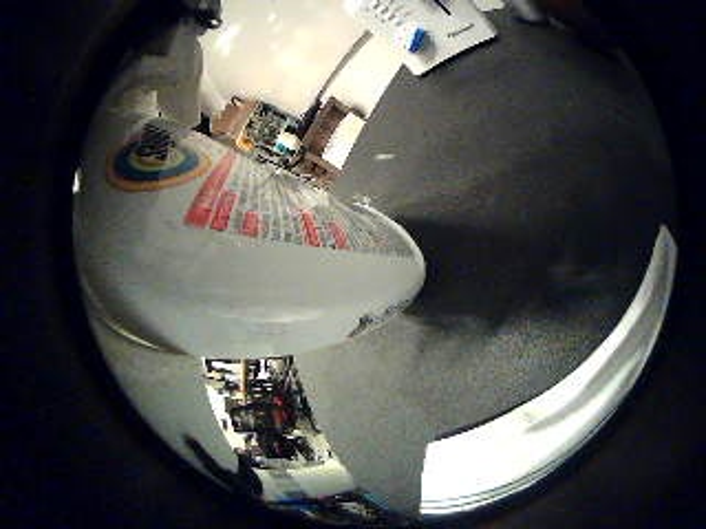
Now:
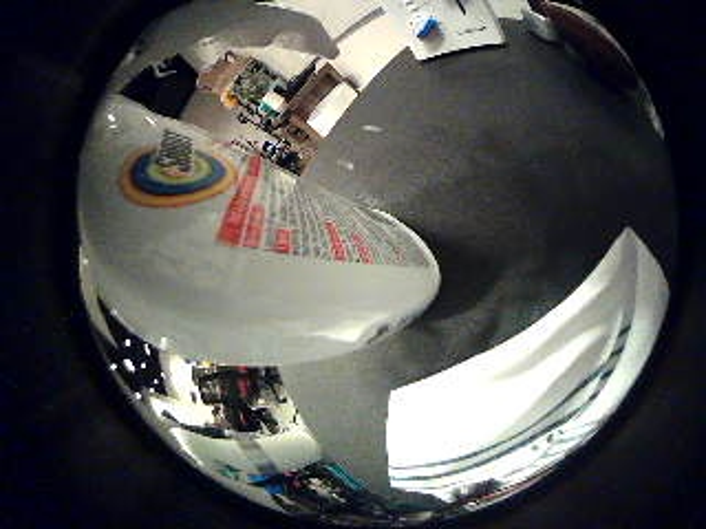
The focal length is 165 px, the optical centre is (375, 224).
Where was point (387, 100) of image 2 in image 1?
[392, 120]
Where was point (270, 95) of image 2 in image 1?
[283, 135]
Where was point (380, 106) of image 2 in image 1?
[387, 127]
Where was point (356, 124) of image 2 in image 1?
[367, 149]
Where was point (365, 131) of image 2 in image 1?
[376, 155]
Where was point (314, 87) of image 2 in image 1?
[323, 121]
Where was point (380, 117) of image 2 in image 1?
[389, 138]
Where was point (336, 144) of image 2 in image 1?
[351, 172]
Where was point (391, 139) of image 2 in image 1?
[403, 159]
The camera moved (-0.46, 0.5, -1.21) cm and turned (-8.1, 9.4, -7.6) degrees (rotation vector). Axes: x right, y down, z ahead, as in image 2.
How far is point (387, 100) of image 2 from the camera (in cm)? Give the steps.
Match in image 1: (392, 120)
Lens distortion: too large to triangulate
Depth ~ 22.8 cm
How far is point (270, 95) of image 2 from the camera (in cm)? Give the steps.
Match in image 1: (283, 135)
Lens distortion: too large to triangulate
Depth ~ 76.7 cm
